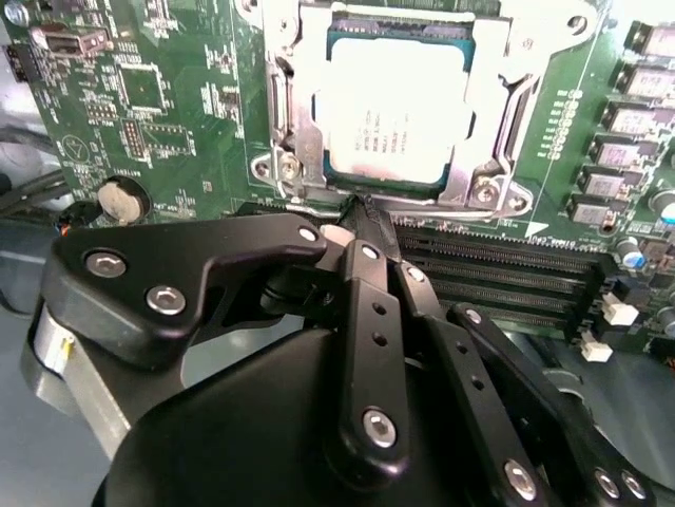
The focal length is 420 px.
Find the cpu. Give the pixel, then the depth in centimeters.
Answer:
(396, 117), 13.2 centimeters

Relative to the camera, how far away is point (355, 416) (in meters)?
0.064

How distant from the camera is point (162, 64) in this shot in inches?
5.78

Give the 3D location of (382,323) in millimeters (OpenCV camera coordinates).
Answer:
(10, 16, 90)

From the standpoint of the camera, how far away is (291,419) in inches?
2.68

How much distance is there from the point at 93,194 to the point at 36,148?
41mm

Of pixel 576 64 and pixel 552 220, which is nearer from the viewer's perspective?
pixel 576 64

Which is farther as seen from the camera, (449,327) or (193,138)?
(193,138)

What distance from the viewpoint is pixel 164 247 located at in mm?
84

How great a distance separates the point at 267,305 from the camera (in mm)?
112

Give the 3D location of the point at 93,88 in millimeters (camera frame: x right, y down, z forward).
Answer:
(-93, -62, 159)

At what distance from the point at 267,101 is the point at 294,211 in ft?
0.144

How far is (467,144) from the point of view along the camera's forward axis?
0.437 feet

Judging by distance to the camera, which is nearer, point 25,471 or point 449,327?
point 449,327

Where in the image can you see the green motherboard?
(180, 95)

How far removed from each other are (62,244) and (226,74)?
0.305ft

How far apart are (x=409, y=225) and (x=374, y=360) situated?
93mm

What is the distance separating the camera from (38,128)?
7.74 inches

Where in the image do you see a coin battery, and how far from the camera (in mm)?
(121,196), 179 mm

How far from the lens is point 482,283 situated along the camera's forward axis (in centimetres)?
16.9
